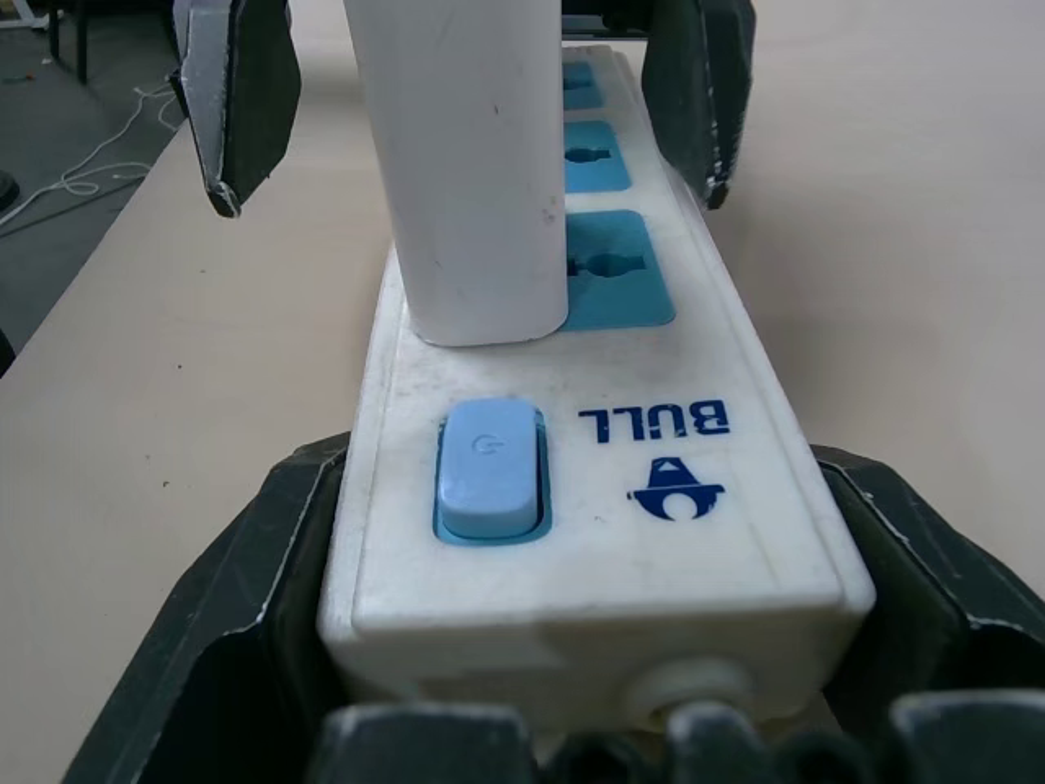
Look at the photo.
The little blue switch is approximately 1.0 centimetres in width.
